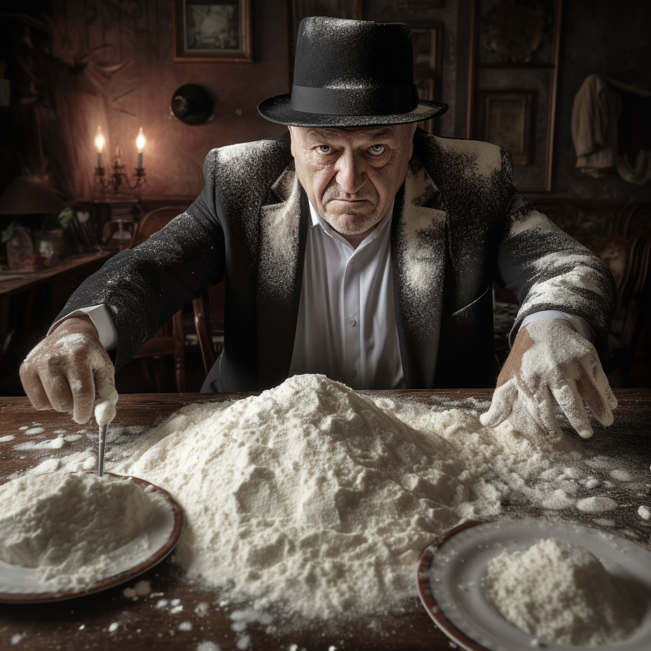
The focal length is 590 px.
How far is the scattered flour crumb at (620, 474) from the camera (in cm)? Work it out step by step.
Endpoints: (610, 473), (631, 477)
Real size ≈ 3.5 cm
Apparent size = √((631 - 610)² + (477 - 473)²) = 21 px
Depth = focal length · real size / apparent size = 590 · 3.5 / 21 = 98.3 cm
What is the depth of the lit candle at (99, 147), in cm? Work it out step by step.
Endpoints: (99, 127), (99, 174)
Real size ≈ 35.7 cm
Apparent size = 174 - 127 = 47 px
Depth = focal length · real size / apparent size = 590 · 35.7 / 47 = 448.1 cm
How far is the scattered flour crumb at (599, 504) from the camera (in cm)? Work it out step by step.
Endpoints: (576, 504), (617, 504)
Real size ≈ 6.0 cm
Apparent size = 617 - 576 = 41 px
Depth = focal length · real size / apparent size = 590 · 6.0 / 41 = 86.3 cm
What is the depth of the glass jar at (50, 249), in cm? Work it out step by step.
Endpoints: (50, 230), (50, 265)
Real size ≈ 21.7 cm
Apparent size = 265 - 230 = 35 px
Depth = focal length · real size / apparent size = 590 · 21.7 / 35 = 365.8 cm
